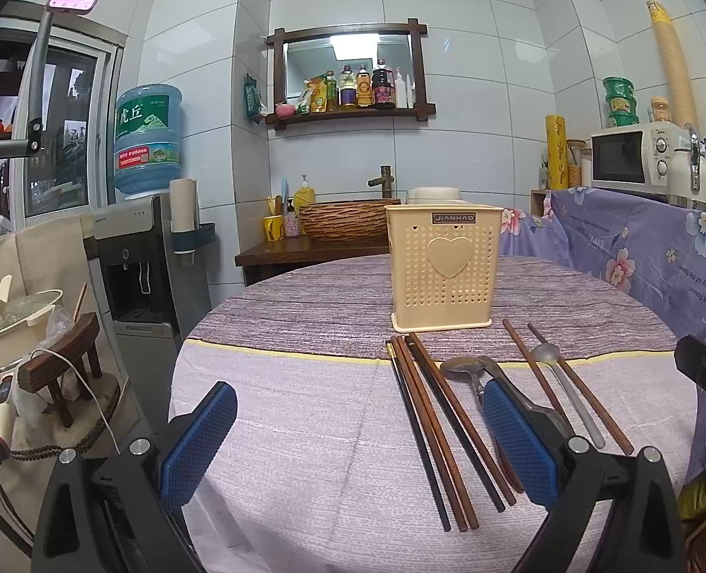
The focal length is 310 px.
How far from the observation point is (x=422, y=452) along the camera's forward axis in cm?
19.2

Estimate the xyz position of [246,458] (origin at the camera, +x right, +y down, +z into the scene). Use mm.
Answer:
(-80, 127, 192)

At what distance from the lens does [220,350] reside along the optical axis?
0.358 m

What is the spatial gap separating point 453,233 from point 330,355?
198 mm

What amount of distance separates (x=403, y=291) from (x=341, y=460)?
21.9cm

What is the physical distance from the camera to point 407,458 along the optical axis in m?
0.189

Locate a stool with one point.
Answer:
[60, 363]

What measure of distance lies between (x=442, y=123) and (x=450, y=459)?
1.434 metres

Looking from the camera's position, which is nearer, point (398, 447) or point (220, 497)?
point (220, 497)

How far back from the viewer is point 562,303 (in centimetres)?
41.9

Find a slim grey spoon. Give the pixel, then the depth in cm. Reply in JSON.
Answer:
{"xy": [565, 388], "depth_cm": 22.9}

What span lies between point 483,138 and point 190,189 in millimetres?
1275

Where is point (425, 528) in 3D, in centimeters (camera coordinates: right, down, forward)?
(4.1, 13.9, 13.1)

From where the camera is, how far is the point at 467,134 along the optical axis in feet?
4.113

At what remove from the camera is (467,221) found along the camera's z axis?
330 millimetres

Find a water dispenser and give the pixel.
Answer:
(150, 258)

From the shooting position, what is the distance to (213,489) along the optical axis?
16.0 centimetres

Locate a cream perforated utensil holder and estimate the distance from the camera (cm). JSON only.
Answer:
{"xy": [444, 276], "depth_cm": 35.4}

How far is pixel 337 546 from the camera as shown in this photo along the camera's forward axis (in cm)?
12.4

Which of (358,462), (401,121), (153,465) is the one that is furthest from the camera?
(401,121)

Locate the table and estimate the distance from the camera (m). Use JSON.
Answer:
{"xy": [309, 407], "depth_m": 0.251}

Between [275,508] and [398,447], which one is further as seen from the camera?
[398,447]

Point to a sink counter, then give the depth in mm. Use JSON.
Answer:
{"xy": [318, 250], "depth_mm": 987}
